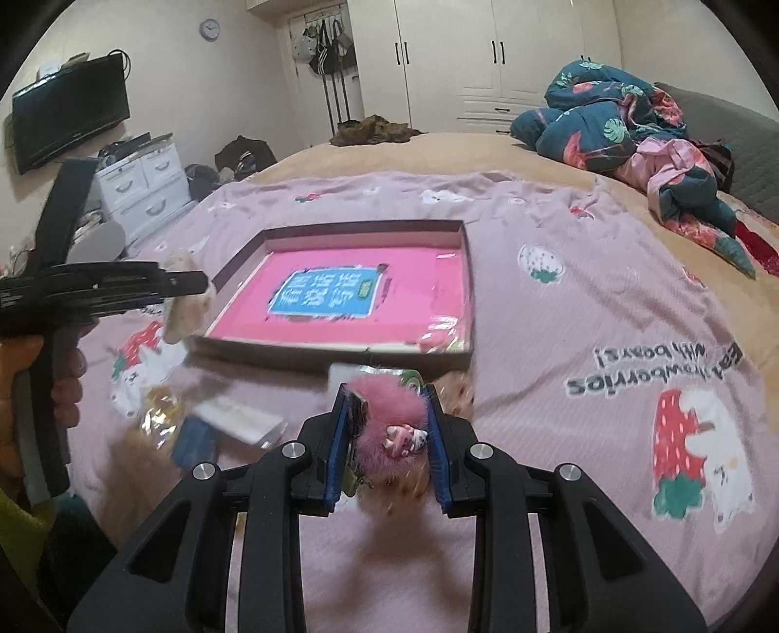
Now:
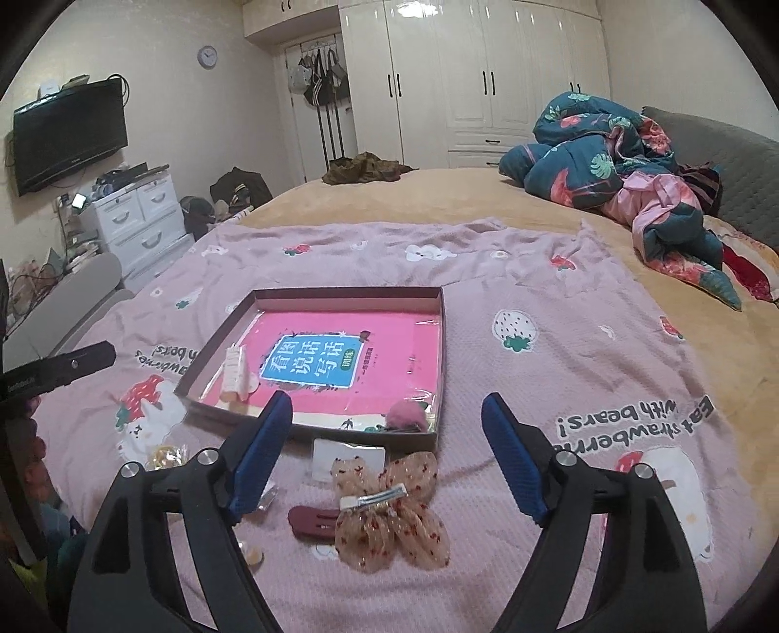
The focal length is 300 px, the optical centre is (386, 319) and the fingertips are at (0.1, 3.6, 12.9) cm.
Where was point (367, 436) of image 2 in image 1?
[392, 356]
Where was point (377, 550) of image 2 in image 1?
[408, 493]
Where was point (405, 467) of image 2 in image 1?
[440, 387]
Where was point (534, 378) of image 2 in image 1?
[565, 308]
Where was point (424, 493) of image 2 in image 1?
[464, 416]
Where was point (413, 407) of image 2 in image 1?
[440, 332]
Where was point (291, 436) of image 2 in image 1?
[304, 366]
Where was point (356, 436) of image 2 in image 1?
[379, 357]
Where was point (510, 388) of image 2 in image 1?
[542, 317]
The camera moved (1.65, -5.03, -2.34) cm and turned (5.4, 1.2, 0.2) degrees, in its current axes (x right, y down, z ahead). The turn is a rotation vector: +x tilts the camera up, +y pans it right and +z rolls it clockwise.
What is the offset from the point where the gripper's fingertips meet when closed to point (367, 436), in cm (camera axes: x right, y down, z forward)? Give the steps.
Match in image 1: (392, 356)
Lens distortion: too large to triangulate
Depth ≈ 23.8 cm
Right of the camera ≈ -1.6 cm
Down from the camera ≈ 9.8 cm
From the fingertips = (right, down, depth) − fingertips = (-1.6, 9.8, 23.8) − (0.1, 3.6, 12.9) = (-1.7, 6.2, 10.9) cm
Would closing now pinch that exact spot? no
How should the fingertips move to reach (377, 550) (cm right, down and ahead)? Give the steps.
Match in image 1: (408, 493)
Lens distortion: too large to triangulate
Depth ≈ 15.8 cm
Right of the camera ≈ -0.7 cm
Down from the camera ≈ 15.7 cm
From the fingertips = (right, down, depth) − fingertips = (-0.7, 15.7, 15.8) − (0.1, 3.6, 12.9) = (-0.8, 12.1, 2.9) cm
Would closing now pinch that exact spot? no
